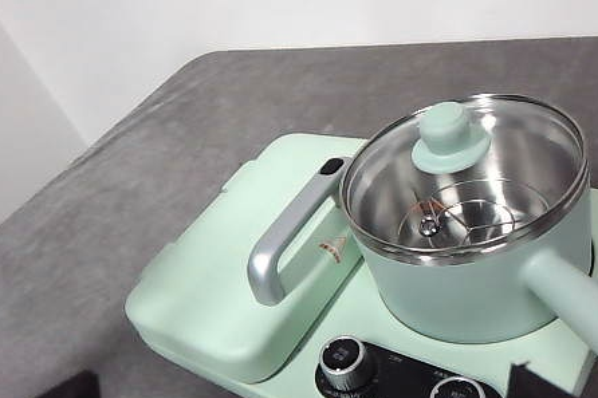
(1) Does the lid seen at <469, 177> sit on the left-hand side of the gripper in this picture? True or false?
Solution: false
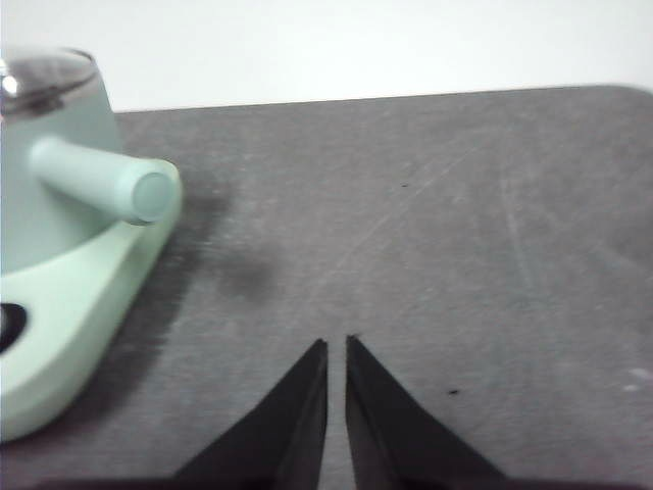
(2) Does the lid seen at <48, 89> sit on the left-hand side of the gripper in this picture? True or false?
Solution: true
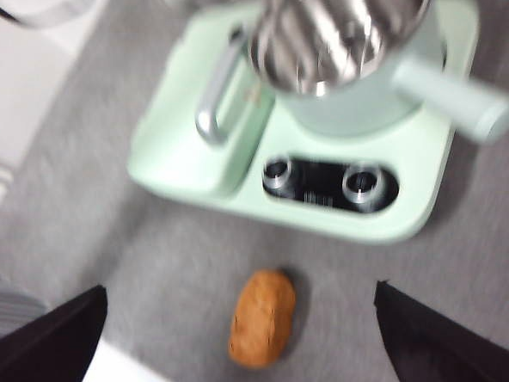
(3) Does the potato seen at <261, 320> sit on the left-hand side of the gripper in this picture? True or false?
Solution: false
